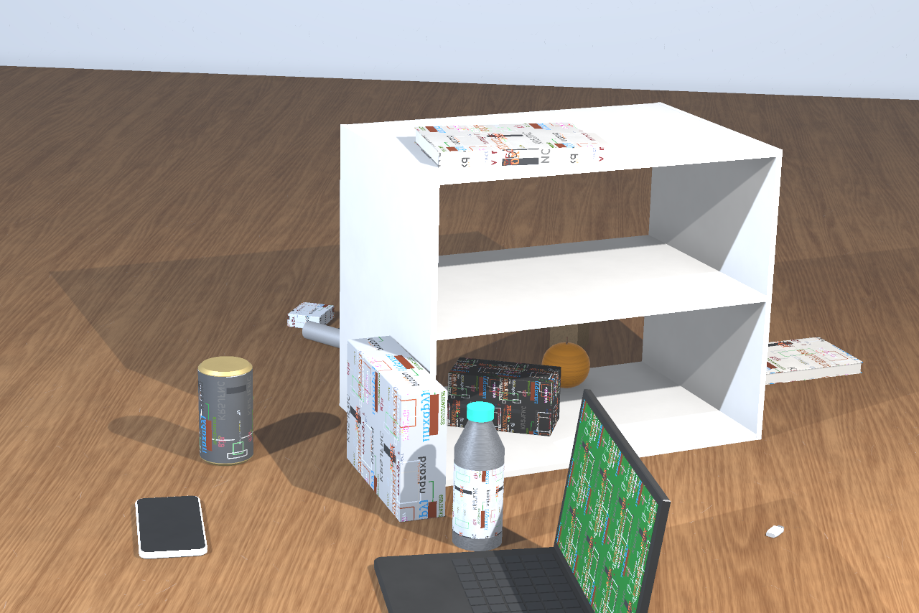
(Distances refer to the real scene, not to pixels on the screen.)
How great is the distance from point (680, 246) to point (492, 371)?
0.34 meters

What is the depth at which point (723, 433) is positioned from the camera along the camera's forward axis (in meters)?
2.48

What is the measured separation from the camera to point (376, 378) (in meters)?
2.24

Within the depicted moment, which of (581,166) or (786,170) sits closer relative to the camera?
(581,166)

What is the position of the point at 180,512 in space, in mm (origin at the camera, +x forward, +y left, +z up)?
(2202, 318, -235)

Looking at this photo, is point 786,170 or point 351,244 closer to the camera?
point 351,244

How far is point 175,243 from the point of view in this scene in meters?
3.30

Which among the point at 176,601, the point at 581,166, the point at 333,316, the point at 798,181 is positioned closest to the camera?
the point at 176,601

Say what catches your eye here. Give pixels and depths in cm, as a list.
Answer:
- phone (170, 527): 216.0 cm
- can (225, 410): 233.2 cm

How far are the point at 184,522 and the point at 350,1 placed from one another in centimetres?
271.0

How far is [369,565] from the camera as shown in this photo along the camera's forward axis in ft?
6.88

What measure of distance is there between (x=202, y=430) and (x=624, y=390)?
0.60 m

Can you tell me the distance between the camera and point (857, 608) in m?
2.02

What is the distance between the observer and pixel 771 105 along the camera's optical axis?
4557 mm

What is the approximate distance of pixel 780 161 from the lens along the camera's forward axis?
237.2 centimetres

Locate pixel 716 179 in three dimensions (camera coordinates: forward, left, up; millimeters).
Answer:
(2505, -333, 165)

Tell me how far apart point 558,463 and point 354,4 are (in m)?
2.54

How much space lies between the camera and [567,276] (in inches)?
97.75
